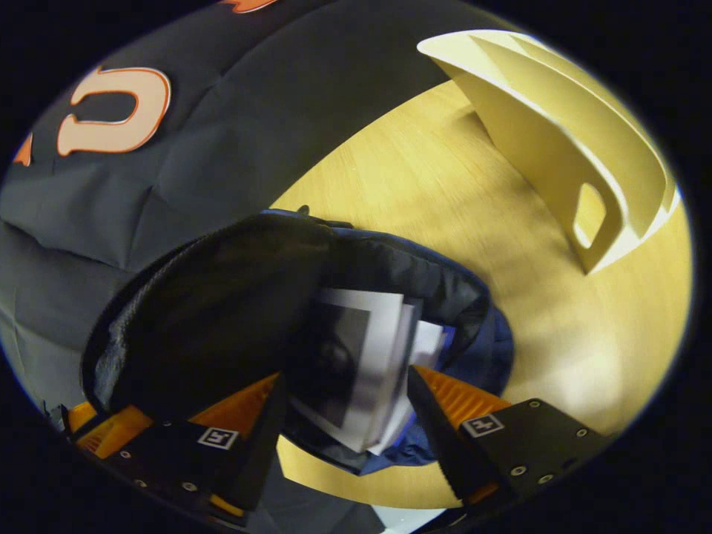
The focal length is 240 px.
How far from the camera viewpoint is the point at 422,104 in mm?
306

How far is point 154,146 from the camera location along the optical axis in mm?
235

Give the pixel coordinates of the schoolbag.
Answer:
(452, 289)

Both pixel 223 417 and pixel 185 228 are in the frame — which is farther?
pixel 185 228

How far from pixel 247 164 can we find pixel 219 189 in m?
0.077

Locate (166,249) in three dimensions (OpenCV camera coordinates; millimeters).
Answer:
(-413, -47, 397)

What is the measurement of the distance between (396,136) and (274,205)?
0.327 metres

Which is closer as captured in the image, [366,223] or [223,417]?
[223,417]

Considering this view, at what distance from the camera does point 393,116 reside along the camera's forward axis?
345mm

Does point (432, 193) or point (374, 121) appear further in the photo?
point (374, 121)

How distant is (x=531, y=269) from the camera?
16.7 cm

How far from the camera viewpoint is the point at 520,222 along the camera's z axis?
18.2 centimetres

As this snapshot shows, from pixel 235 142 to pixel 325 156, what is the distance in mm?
191

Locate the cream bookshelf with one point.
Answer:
[570, 148]

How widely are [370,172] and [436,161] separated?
0.369 ft

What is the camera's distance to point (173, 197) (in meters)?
0.325

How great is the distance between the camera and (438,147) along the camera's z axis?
266 millimetres

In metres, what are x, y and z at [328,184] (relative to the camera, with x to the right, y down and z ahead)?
(-0.046, -0.170, 0.403)

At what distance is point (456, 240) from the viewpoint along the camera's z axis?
227 mm
